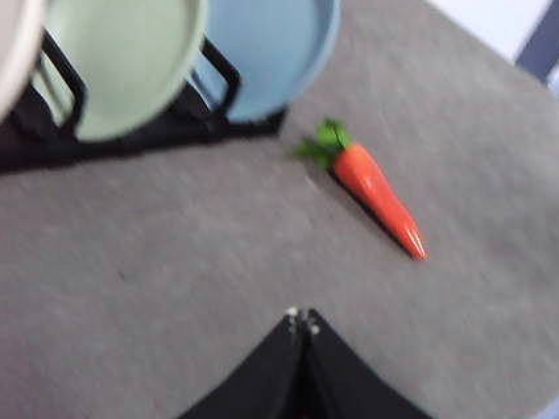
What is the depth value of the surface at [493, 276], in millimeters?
598 mm
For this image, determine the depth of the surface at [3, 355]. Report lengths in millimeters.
390 mm
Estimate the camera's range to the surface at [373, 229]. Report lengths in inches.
23.4 in
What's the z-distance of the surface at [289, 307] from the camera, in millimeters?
486 mm
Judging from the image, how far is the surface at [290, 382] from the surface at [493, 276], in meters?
0.539 m
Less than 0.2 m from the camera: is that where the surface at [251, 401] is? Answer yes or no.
Yes
